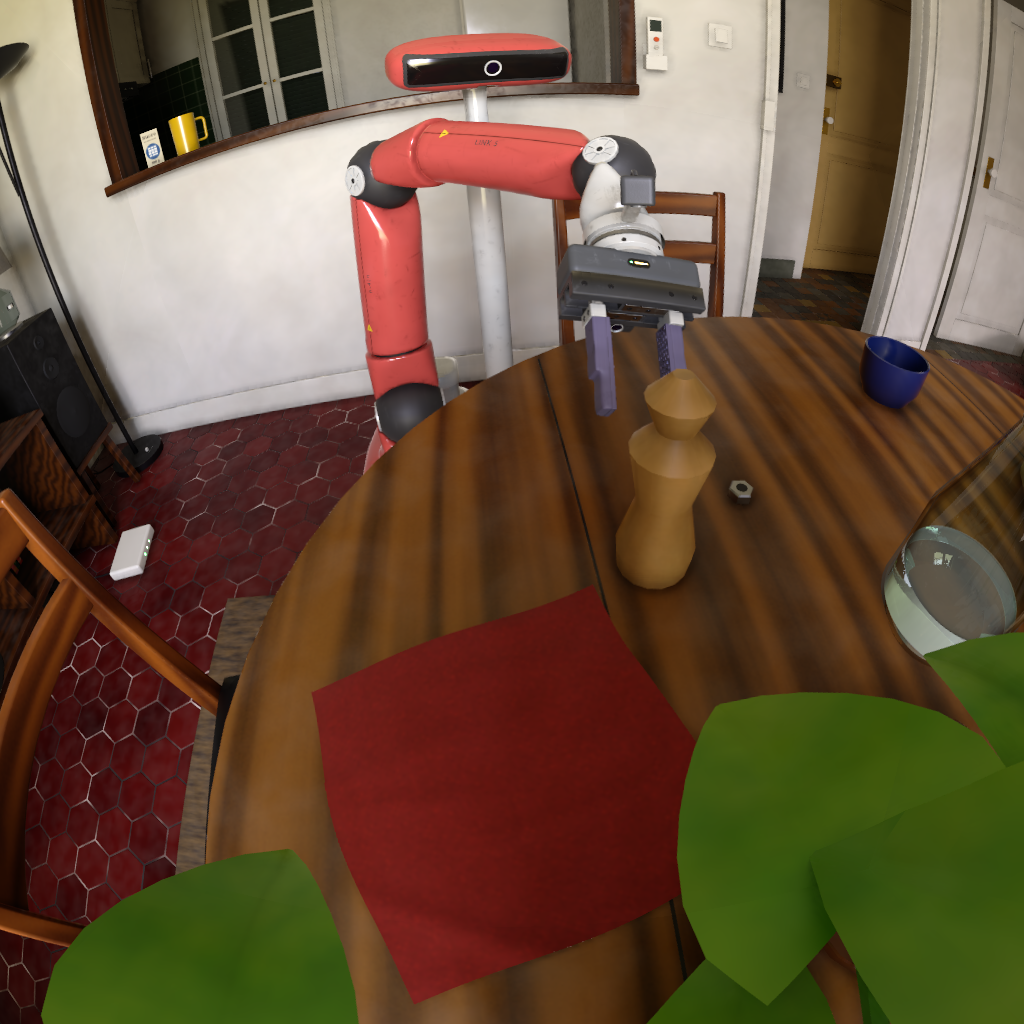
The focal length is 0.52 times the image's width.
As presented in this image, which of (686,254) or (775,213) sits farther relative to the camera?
(775,213)

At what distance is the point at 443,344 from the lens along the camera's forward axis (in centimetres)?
186.6

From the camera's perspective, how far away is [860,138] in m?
2.219

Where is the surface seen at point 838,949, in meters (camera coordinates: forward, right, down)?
(0.160, 0.161, 0.216)

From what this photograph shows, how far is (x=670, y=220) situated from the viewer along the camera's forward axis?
1583 mm

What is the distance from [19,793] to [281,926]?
43.8 centimetres

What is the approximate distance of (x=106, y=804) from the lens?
86.1cm

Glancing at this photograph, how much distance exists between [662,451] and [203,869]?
27.5 cm

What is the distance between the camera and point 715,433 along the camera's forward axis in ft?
1.515

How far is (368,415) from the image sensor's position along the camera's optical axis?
1.865 m

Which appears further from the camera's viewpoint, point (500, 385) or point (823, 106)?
point (823, 106)

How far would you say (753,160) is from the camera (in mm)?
1414

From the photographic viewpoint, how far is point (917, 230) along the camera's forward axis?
5.099 ft

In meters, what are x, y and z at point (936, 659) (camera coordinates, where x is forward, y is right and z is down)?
(0.128, 0.138, 0.048)

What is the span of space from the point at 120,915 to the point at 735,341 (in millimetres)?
707

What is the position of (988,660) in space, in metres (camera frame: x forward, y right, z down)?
(0.110, 0.145, 0.045)

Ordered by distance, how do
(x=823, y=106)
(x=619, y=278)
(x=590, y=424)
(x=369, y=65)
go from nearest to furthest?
(x=619, y=278), (x=590, y=424), (x=823, y=106), (x=369, y=65)

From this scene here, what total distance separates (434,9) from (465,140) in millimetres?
3573

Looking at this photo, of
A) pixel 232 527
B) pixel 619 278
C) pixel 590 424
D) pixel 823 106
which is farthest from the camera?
pixel 823 106

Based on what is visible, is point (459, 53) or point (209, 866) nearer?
point (209, 866)

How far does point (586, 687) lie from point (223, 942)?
0.242 metres

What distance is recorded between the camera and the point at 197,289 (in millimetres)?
1558

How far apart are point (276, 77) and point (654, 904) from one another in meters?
4.331
